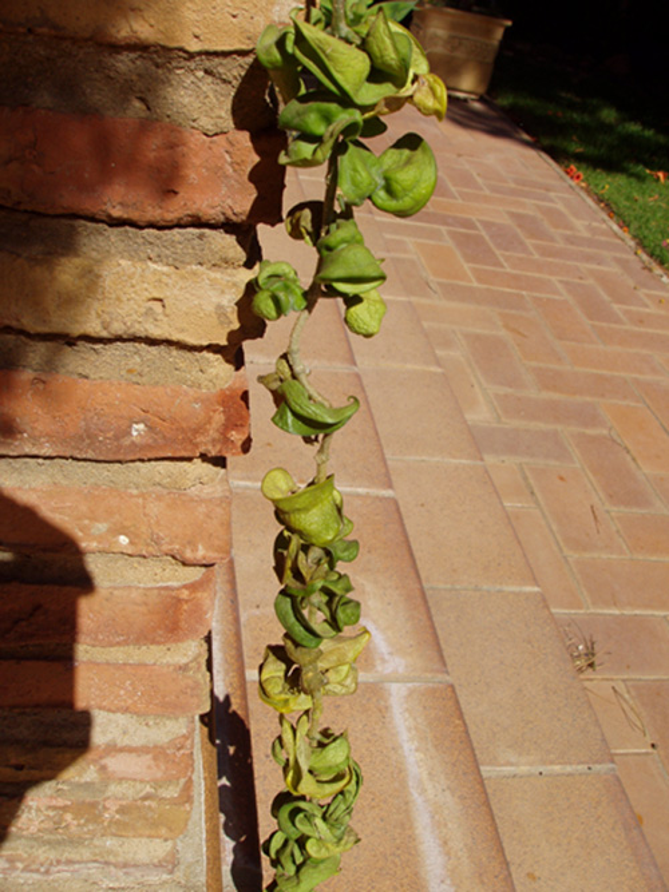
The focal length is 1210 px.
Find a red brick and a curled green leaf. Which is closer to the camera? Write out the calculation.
Red brick: at (584, 384), depth ≈ 215.2 cm
Curled green leaf: at (309, 412), depth ≈ 74.4 cm
Depths: 74.4 < 215.2
Answer: curled green leaf
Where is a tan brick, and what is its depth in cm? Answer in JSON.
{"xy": [102, 817], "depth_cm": 112.2}
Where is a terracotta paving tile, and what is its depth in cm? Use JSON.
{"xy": [367, 577], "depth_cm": 127.9}
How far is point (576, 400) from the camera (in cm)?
209.8
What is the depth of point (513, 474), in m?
1.883
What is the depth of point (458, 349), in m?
2.134
